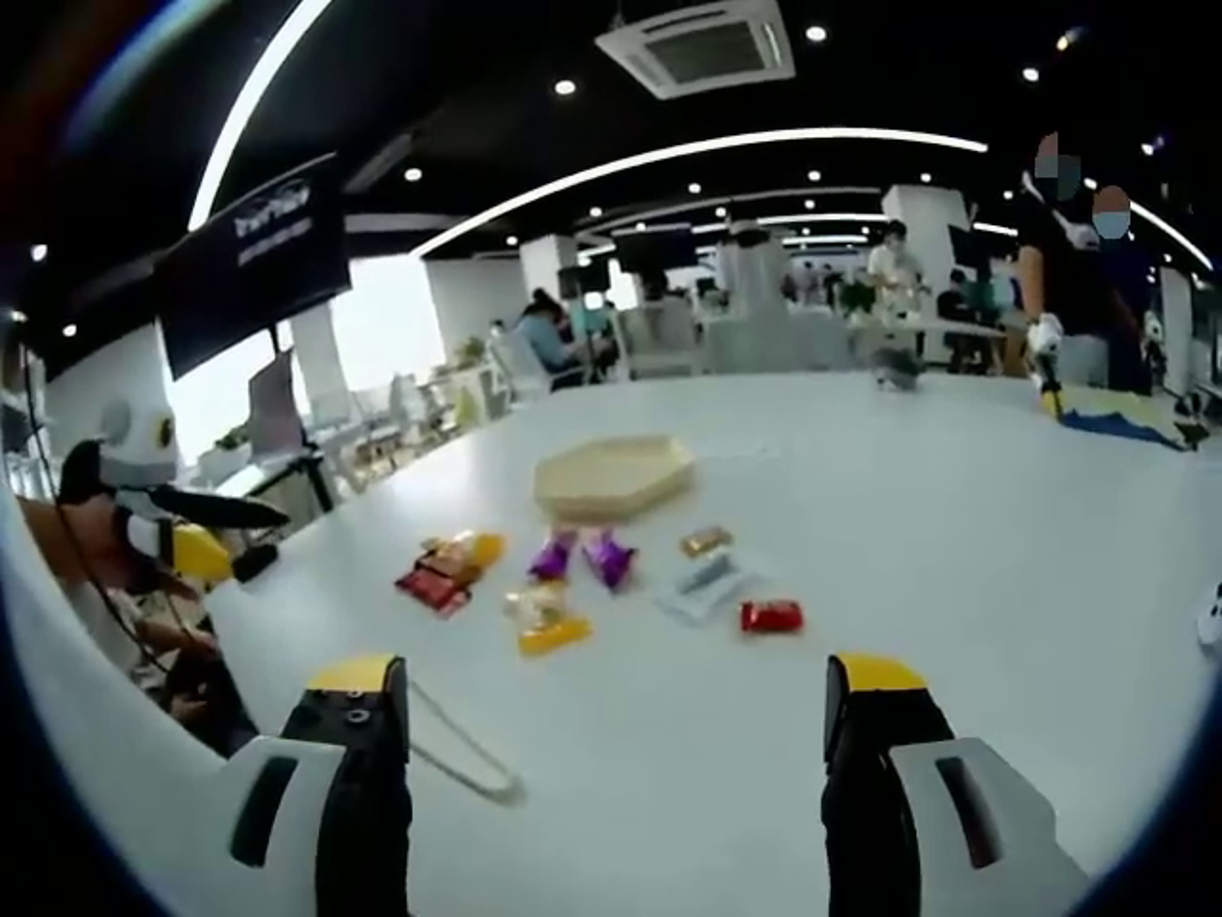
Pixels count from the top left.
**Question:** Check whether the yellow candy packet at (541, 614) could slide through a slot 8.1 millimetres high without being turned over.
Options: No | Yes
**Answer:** No

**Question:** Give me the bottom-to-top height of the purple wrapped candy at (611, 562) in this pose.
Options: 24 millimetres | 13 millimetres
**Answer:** 24 millimetres

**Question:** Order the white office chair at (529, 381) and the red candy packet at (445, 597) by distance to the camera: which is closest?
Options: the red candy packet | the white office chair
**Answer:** the red candy packet

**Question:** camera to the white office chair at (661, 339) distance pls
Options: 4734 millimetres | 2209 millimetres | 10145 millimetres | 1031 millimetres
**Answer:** 2209 millimetres

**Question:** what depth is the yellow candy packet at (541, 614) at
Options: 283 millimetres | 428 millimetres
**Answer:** 283 millimetres

